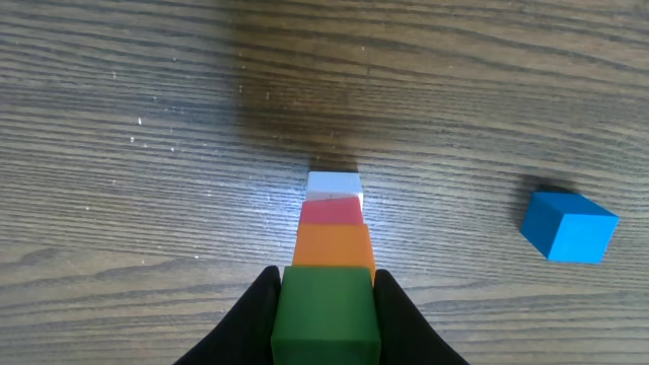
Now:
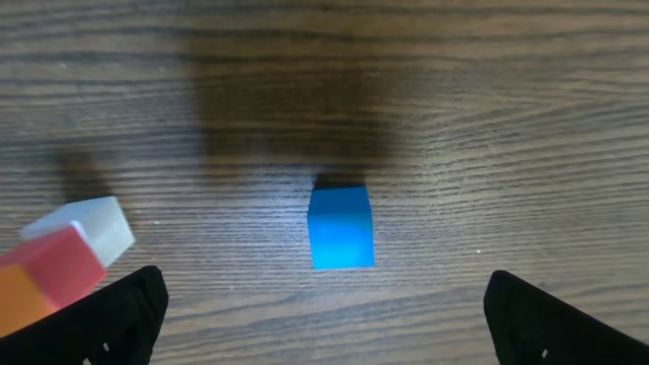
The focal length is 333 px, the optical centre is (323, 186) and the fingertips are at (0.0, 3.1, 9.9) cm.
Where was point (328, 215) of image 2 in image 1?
[582, 218]
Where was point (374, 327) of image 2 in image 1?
[533, 318]
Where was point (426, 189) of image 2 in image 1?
[629, 203]
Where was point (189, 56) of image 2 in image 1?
[479, 59]
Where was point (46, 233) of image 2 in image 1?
[330, 199]
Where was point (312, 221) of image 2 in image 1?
[564, 221]
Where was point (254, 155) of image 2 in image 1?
[497, 154]
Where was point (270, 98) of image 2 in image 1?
[532, 107]
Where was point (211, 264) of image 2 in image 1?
[416, 245]
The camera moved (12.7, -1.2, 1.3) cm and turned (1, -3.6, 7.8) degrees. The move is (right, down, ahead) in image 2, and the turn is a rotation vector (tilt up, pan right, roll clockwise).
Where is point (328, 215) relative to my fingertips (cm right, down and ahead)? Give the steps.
Same point in image 1: (582, 218)
Lens distortion: small
Without the rotation = (582, 218) rotated by (-1, 3.6, -7.8) degrees = (620, 187)
Disparity in x = 620 - 328 = 292 px
Pixels from centre = 620 - 323 = 297 px
Depth = (focal length * move right - pixels from centre * move ahead) / disparity = (333 * 12.7 - 297 * 1.3) / 292 = (4229.1 - 386.1) / 292 = 3843 / 292 = 13.2 cm
Right of the camera = (x - centre x) * depth / focal length = (328 - 323) * 13.2 / 333 = 0.2 cm
Down from the camera = (y - centre y) * depth / focal length = (215 - 186) * 13.2 / 333 = 1.1 cm
From the fingertips = (right, down, depth) - fingertips = (0.2, 1.1, 13.2) - (0.0, 3.1, 9.9) = (0.2, -2.0, 3.3) cm
Would closing now pinch that exact spot? no
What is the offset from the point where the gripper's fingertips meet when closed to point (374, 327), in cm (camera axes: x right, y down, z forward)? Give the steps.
Same point in image 1: (533, 318)
Lens distortion: small
Without the rotation = (533, 318) rotated by (-1, 3.6, -7.8) degrees = (583, 298)
Disparity in x = 583 - 374 = 209 px
Pixels from centre = 583 - 323 = 260 px
Depth = (focal length * move right - pixels from centre * move ahead) / disparity = (333 * 12.7 - 260 * 1.3) / 209 = (4229.1 - 338) / 209 = 3891.1 / 209 = 18.6 cm
Right of the camera = (x - centre x) * depth / focal length = (374 - 323) * 18.6 / 333 = 2.8 cm
Down from the camera = (y - centre y) * depth / focal length = (327 - 186) * 18.6 / 333 = 7.9 cm
From the fingertips = (right, down, depth) - fingertips = (2.8, 7.9, 18.6) - (0.0, 3.1, 9.9) = (2.8, 4.8, 8.7) cm
Would closing now pinch that exact spot? no
